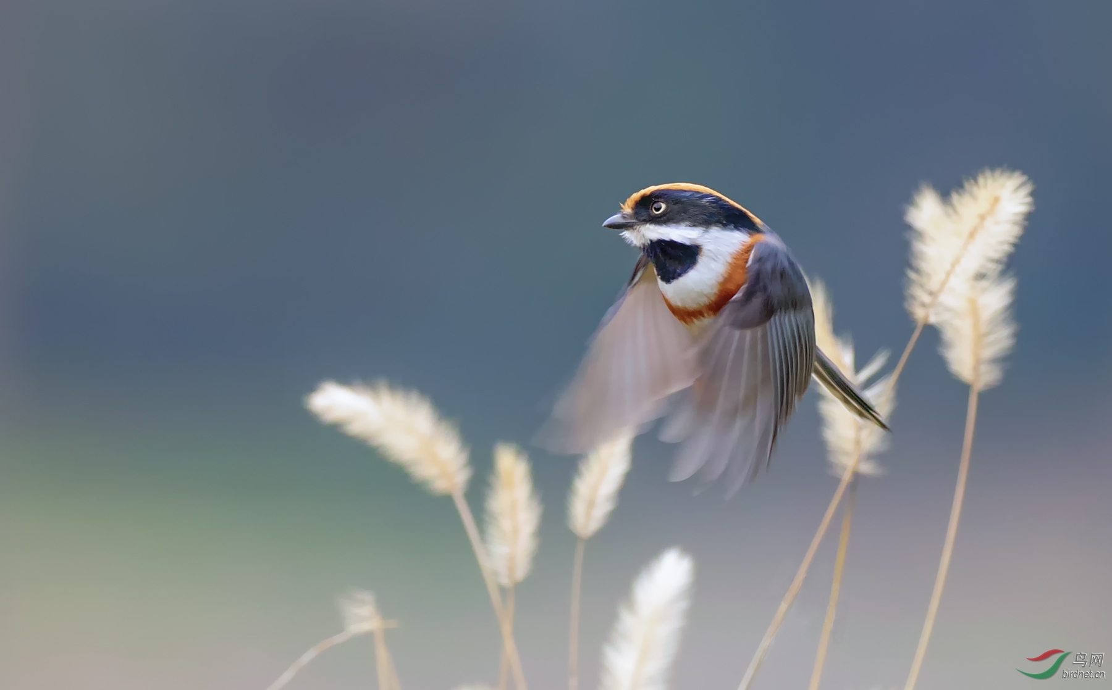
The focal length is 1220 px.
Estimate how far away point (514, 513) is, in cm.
24.7
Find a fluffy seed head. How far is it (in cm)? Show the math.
Pixel: (833, 411)
Endpoints: (817, 280), (864, 473)
Apparent size = √((864 - 817)² + (473 - 280)²) = 199 px
True size ≈ 3.9 cm
Distance = focal length · true size / apparent size = 1220 · 3.9 / 199 = 23.9 cm
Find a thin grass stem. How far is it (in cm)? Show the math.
Pixel: (492, 588)
Endpoints: (458, 492), (525, 688)
Apparent size = √((525 - 458)² + (688 - 492)²) = 207 px
True size ≈ 4.1 cm
Distance = focal length · true size / apparent size = 1220 · 4.1 / 207 = 24.2 cm
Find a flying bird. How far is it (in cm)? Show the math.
Pixel: (700, 339)
Endpoints: (678, 479), (724, 195)
Apparent size = √((724 - 678)² + (479 - 195)²) = 288 px
True size ≈ 4.6 cm
Distance = focal length · true size / apparent size = 1220 · 4.6 / 288 = 19.5 cm
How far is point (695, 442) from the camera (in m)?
0.178
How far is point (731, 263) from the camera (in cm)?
19.8
